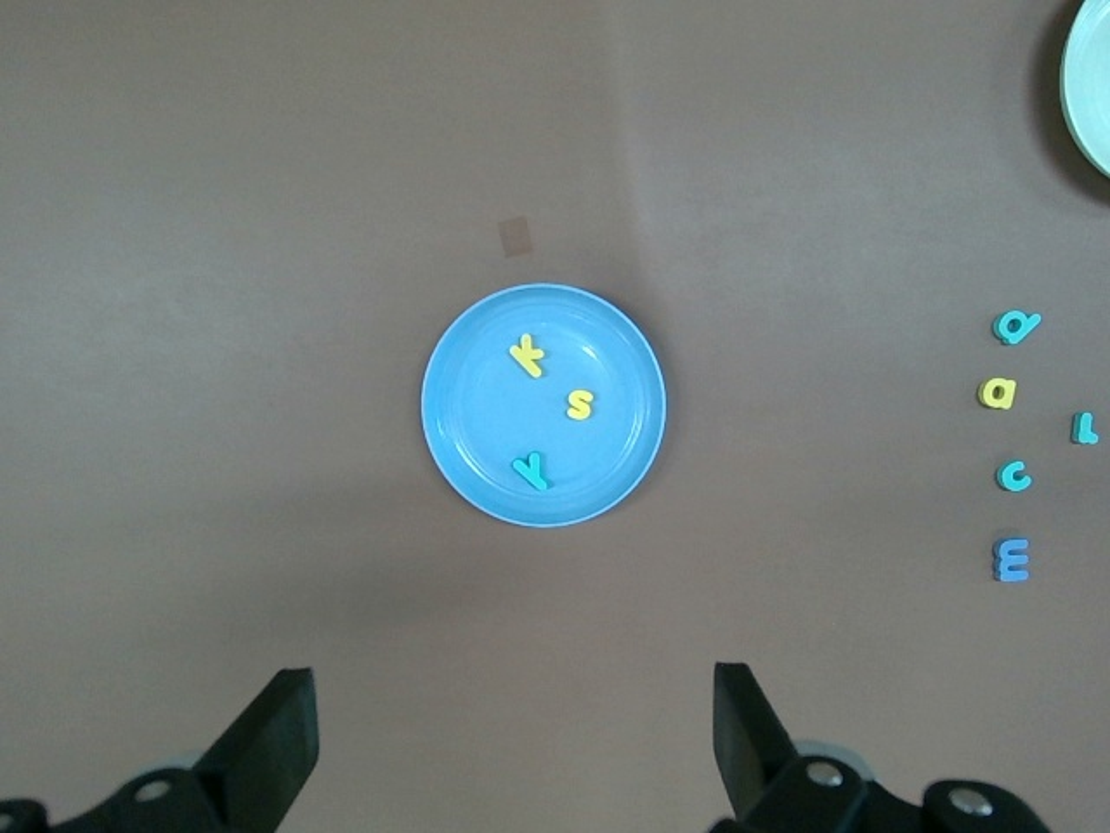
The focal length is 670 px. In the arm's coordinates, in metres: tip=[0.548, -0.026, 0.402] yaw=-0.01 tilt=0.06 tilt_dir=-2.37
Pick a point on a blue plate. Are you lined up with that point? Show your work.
Blue plate: at (545, 441)
Where the gripper would land: (568, 436)
Gap right in the image ≈ -0.019 m
Gap up in the image ≈ -0.004 m
Image right, in the arm's axes = (cos(yaw), sin(yaw)) = (cos(-0.01), sin(-0.01)) = (1.000, -0.010)
Image up, in the arm's axes = (-sin(yaw), cos(yaw)) = (0.010, 1.000)
Move = gap right * image right + gap up * image up = -0.019 * (1.000, -0.010) + (-0.004) * (0.010, 1.000) = (-0.019, -0.004) m
Goal = tip + move = (0.548, -0.026) + (-0.019, -0.004) = (0.529, -0.030) m
Length of the move = sqrt((-0.019)^2 + (-0.004)^2) = 0.019 m
Lined up (within 0.02 m)? 0.019 < 0.02, so yes
